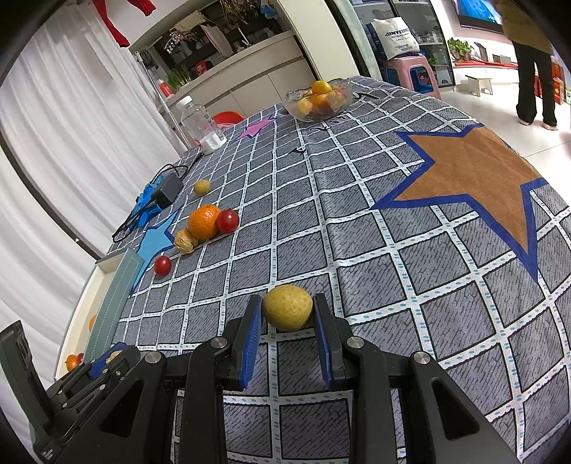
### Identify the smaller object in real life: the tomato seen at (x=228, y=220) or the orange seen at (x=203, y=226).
tomato

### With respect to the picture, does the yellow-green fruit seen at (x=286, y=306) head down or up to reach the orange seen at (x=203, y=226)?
up

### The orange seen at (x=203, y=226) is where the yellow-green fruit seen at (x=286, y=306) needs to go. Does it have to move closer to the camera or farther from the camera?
farther

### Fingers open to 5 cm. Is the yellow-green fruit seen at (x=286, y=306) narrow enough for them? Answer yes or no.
Yes.

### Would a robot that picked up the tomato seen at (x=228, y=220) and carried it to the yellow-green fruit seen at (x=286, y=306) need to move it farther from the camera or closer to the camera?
closer

